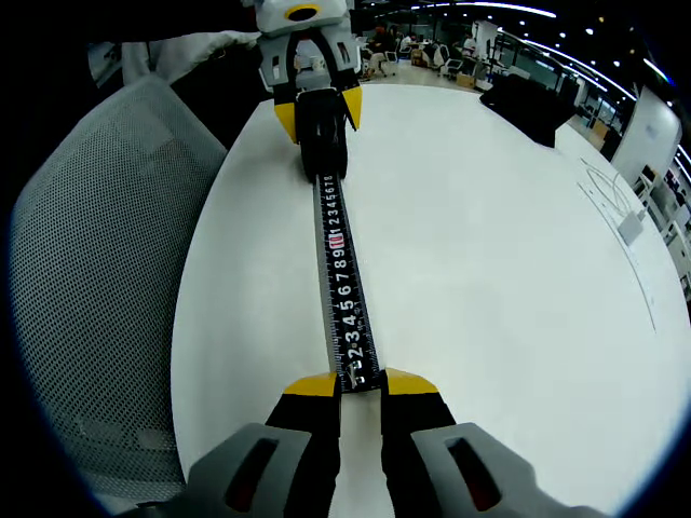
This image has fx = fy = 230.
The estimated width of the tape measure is 2.4 cm.
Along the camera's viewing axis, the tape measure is 12.7 cm out.
